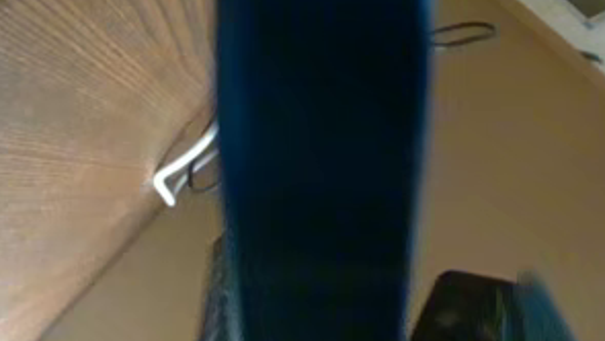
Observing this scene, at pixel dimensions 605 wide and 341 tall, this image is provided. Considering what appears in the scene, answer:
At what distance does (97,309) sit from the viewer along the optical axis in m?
0.895

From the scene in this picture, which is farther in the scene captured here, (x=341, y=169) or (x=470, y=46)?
(x=470, y=46)

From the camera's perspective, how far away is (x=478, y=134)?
93.6 cm

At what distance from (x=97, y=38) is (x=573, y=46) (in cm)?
86.9

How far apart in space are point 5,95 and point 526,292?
0.532ft

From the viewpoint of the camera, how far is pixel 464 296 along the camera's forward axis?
28.2 centimetres

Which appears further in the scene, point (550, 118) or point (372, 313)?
point (550, 118)

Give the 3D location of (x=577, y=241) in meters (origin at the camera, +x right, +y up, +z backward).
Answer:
(0.386, -0.098, -0.929)

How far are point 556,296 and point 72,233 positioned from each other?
68.9cm

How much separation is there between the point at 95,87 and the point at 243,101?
23.6 cm

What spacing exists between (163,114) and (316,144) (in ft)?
1.235

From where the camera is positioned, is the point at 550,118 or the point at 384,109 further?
the point at 550,118

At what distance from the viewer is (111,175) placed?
1.412 ft

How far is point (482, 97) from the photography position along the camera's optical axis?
3.094 ft

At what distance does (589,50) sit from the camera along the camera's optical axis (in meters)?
0.930

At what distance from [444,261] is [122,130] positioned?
0.639 meters

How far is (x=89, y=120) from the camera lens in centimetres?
30.1

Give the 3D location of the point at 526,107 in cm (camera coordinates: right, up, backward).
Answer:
(32.5, 9.1, -94.6)

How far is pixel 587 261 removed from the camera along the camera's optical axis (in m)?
0.928

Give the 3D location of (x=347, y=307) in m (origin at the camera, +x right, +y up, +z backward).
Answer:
(0.004, -0.011, -0.058)

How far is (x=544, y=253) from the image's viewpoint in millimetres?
926
